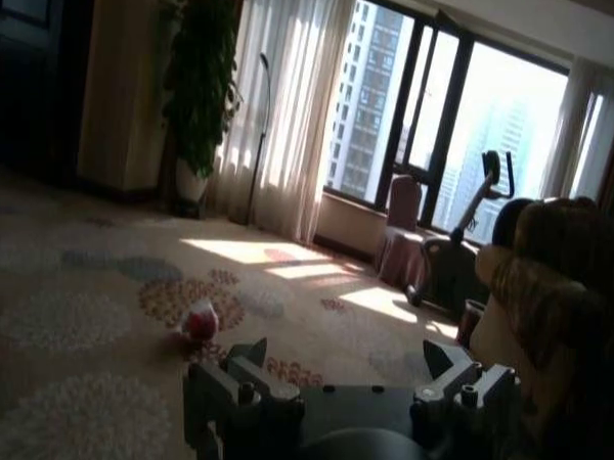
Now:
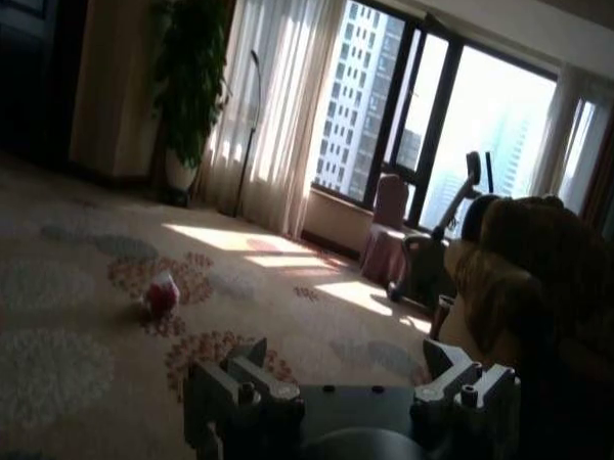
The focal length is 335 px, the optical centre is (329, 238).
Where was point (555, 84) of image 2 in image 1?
[566, 78]
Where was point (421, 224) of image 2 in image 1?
[434, 224]
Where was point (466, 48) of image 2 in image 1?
[476, 44]
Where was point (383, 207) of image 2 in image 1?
[396, 208]
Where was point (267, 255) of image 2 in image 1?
[287, 265]
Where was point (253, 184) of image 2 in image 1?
[264, 190]
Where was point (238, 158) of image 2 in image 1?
[248, 164]
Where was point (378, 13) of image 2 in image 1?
[387, 12]
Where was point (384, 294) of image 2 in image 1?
[404, 299]
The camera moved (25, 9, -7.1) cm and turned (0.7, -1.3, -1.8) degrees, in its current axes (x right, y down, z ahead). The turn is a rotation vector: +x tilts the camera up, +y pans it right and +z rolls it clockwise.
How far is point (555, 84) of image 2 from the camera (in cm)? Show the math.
Same point in image 1: (566, 78)
Lens distortion: small, but non-square pixels can throw off triangulation
Estimated depth ≈ 395.5 cm
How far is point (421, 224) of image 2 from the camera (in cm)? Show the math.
Same point in image 1: (434, 224)
Lens distortion: small
Without the rotation = (434, 224) rotated by (-0.7, 1.3, 1.8) degrees = (443, 231)
Disparity in x = 443 - 421 = 22 px
Pixels from centre = 443 - 329 = 114 px
Depth = (focal length × move right - pixels from centre × move ahead) / disparity = (335 × 25 - 114 × (-7.1)) / 22 = (8375 - (-809.4)) / 22 = 9184.4 / 22 = 417.5 cm
